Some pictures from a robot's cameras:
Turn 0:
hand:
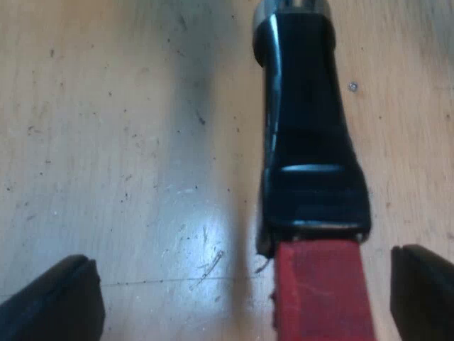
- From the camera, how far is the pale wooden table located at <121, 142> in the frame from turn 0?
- 25.8 centimetres
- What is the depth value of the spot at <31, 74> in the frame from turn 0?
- 26.9 centimetres
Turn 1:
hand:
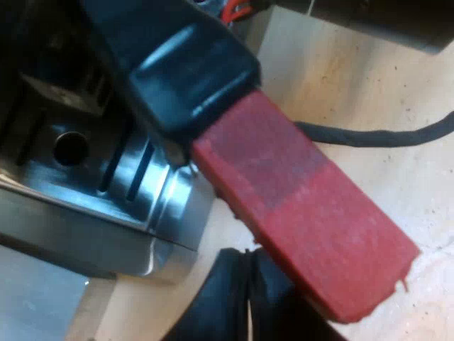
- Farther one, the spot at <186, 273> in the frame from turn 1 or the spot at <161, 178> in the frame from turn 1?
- the spot at <186, 273> in the frame from turn 1
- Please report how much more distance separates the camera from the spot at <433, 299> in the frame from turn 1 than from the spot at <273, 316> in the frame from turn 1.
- 18.2 centimetres
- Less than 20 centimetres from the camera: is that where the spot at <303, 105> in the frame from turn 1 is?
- nope
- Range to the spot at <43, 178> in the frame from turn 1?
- 22.7 centimetres
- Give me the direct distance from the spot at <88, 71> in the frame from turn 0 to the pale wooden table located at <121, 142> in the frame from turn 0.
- 5.3 centimetres
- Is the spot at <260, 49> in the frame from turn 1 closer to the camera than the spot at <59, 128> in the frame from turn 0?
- nope
